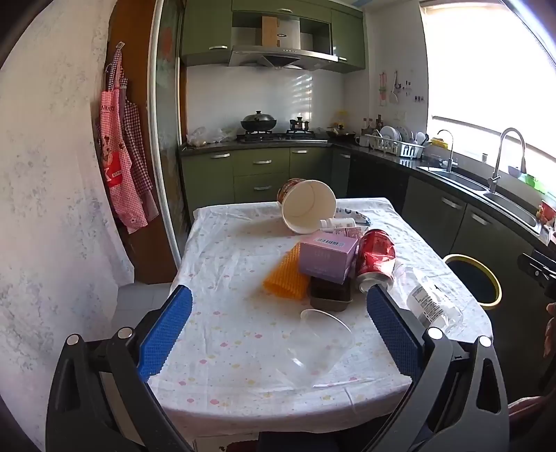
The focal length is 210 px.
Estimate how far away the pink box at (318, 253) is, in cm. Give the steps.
Real size ≈ 8.3 cm
Endpoints: (300, 249), (351, 262)
Size in the image = √((351 − 300)² + (262 − 249)²) = 53 px
Depth = focal length × real size / size in the image = 210 × 8.3 / 53 = 32.9 cm
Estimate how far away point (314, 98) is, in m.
1.970
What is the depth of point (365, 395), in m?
0.182
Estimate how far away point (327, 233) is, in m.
0.375
